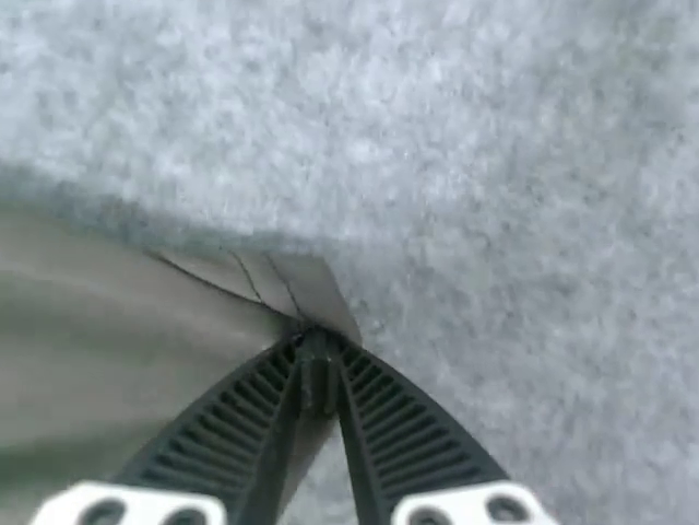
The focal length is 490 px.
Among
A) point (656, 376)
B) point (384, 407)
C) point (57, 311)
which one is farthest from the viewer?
point (656, 376)

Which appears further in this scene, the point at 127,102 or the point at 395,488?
the point at 127,102

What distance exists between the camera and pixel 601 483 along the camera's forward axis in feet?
0.488

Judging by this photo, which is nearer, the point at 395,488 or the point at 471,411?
the point at 395,488

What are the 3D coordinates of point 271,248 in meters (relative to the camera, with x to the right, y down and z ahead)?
(-0.022, -0.004, 0.126)

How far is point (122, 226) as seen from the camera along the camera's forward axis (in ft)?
0.402

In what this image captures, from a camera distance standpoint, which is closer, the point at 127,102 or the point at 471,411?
the point at 127,102

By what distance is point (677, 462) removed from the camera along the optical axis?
15.0 centimetres

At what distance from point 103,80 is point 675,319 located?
164 mm

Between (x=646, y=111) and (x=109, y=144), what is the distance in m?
0.136

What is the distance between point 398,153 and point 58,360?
0.100m

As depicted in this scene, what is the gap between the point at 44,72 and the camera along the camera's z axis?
0.379 ft

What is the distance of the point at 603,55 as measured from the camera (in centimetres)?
12.6

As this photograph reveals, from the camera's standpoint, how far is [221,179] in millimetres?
122

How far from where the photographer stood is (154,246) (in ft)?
0.405

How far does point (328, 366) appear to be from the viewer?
118 mm

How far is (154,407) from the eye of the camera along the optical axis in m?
0.130

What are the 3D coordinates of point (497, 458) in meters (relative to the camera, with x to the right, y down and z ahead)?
(0.041, 0.057, 0.144)

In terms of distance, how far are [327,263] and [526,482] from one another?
8.9 centimetres

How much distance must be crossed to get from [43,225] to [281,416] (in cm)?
7.4

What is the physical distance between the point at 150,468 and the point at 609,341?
122mm

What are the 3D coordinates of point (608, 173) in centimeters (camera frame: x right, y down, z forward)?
(6.7, -2.4, 13.2)

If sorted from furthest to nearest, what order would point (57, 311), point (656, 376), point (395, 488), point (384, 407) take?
point (656, 376)
point (57, 311)
point (384, 407)
point (395, 488)
